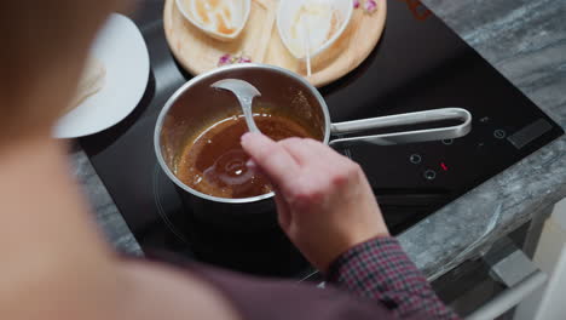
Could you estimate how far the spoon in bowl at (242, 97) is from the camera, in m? About 0.904 m
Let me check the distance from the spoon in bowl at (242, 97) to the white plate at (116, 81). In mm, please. About 176 mm
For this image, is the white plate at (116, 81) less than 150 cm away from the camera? Yes
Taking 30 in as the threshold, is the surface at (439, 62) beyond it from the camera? Yes
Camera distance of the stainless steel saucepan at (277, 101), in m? About 0.943 m
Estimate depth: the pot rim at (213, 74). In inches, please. About 36.0 in
